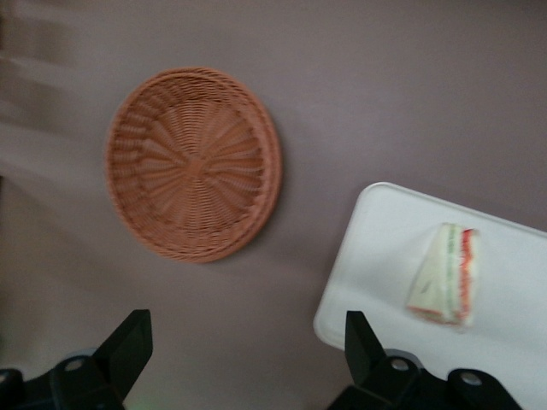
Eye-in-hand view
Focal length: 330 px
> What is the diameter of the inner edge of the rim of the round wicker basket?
273 mm.
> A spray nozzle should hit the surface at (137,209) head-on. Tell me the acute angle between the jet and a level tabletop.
41 deg.
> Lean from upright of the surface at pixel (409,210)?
89 deg.
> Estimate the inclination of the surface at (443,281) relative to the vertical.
89 deg.
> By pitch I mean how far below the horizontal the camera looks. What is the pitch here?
76 deg.
